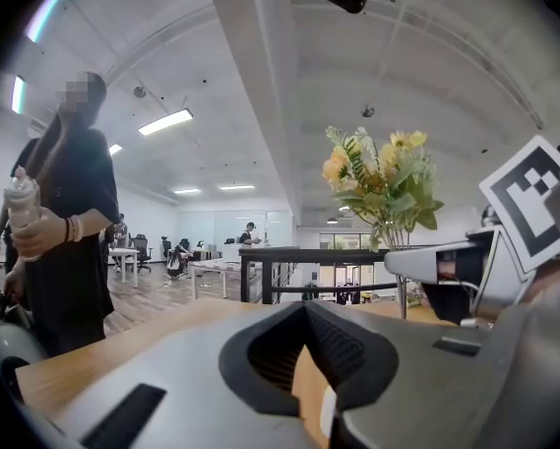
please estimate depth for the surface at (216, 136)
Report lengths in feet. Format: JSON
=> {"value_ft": 10.2}
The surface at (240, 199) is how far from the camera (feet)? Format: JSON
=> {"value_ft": 16.9}
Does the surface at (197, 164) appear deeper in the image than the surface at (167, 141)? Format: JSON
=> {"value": true}
